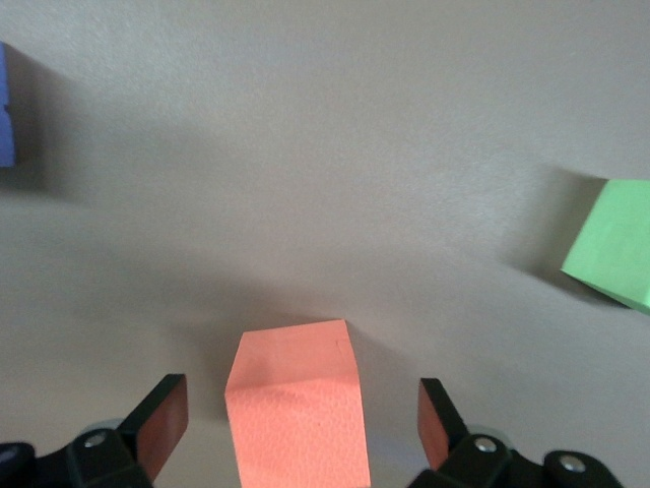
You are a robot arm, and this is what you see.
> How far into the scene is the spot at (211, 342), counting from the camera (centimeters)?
22.7 cm
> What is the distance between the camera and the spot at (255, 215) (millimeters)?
214 mm
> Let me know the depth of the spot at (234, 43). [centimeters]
19.7 cm
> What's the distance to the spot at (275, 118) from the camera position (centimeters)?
20.5 cm
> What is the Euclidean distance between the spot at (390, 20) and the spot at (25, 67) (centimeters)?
18.4 cm
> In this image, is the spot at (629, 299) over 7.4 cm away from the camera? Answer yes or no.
yes
